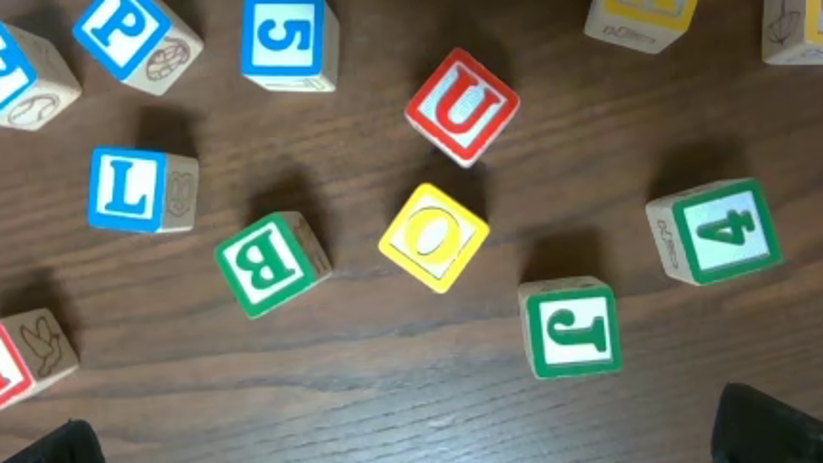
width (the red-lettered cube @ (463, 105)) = 3.0 cm
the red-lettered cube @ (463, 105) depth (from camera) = 21.8 cm
